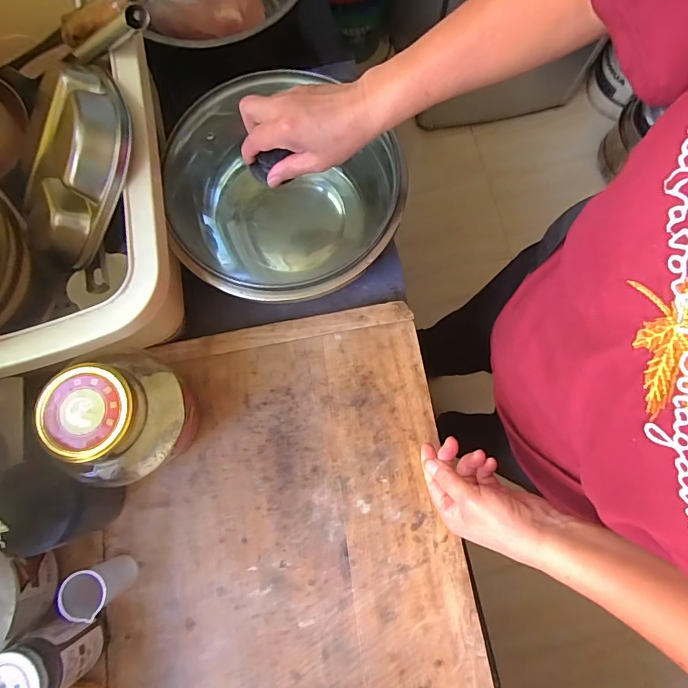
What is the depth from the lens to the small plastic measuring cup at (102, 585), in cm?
42.4
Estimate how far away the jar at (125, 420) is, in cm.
42.4
